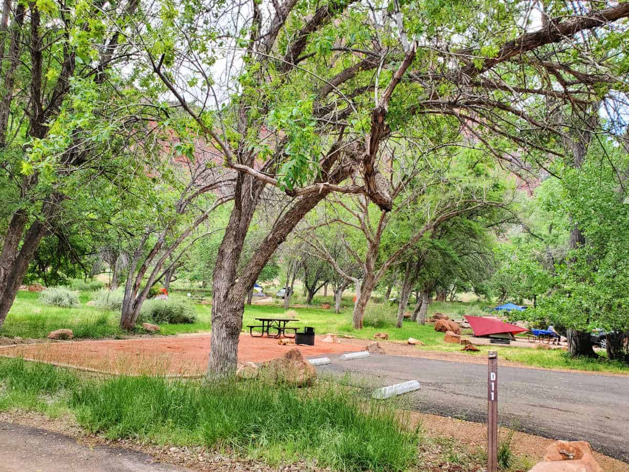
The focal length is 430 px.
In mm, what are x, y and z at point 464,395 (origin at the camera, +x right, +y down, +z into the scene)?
(2719, 2881, 7801)

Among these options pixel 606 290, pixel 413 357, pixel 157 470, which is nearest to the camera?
pixel 157 470

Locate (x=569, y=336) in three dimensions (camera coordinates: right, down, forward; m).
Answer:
(8.55, 3.38, 14.45)

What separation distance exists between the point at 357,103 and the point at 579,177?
861 centimetres

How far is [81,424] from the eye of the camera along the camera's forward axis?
4801 millimetres

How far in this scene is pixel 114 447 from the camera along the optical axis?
14.5 feet

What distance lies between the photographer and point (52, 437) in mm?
4531

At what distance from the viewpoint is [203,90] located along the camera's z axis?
5750 mm

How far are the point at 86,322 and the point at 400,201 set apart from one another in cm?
1423

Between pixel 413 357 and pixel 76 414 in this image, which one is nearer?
pixel 76 414

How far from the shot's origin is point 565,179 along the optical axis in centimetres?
1206

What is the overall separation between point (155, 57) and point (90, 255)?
11653mm

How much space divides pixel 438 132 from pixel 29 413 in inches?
279

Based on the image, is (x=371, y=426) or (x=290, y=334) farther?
(x=290, y=334)

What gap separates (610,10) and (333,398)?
5197 millimetres

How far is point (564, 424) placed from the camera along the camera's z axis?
609 cm

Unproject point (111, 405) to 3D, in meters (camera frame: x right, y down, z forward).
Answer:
(-2.36, 1.97, 5.00)

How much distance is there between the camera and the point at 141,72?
700 cm

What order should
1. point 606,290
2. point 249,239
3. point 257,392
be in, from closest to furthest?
point 257,392 → point 606,290 → point 249,239

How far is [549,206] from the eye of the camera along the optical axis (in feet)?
43.5

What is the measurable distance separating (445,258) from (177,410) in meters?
20.4

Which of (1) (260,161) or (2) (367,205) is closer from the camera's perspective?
(1) (260,161)

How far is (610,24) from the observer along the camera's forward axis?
4.52 metres
